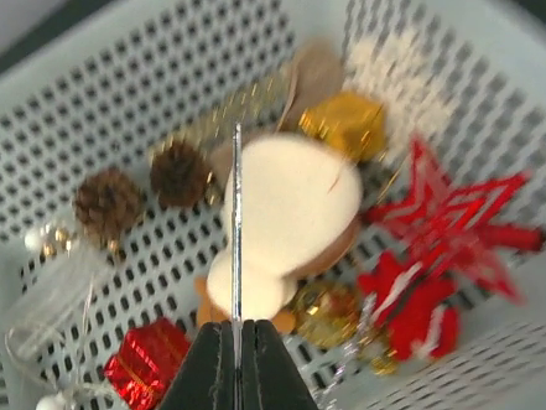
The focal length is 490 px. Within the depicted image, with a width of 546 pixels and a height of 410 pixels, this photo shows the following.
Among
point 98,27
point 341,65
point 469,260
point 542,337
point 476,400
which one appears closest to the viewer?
point 476,400

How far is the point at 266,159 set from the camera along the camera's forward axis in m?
0.276

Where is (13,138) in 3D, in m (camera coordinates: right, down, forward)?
(-0.161, -0.041, 0.282)

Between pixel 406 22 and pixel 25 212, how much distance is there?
10.52 inches

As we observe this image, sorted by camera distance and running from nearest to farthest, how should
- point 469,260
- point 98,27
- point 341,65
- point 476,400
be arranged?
1. point 476,400
2. point 469,260
3. point 98,27
4. point 341,65

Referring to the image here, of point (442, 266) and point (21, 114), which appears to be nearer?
point (442, 266)

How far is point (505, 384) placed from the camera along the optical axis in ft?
0.540

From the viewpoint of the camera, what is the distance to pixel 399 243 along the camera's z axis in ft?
0.900

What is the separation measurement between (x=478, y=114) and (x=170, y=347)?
0.613 ft

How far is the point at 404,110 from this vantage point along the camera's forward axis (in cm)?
26.3

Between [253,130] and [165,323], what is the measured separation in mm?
131

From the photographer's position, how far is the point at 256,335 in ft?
0.279

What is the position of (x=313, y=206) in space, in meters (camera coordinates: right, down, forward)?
(0.021, 0.000, 0.263)

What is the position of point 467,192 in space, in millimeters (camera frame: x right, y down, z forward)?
(89, -6, 234)

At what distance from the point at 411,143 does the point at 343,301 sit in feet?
0.303

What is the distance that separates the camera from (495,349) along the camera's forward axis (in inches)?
8.24

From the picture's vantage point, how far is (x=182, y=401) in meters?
0.063

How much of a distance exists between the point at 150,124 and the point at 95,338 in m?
0.141

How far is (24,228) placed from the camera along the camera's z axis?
1.076 ft

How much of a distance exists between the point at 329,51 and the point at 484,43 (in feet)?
0.374

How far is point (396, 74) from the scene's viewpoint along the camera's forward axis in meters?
0.256

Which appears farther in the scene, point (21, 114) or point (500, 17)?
point (21, 114)

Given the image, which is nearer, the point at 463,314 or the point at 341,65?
the point at 463,314
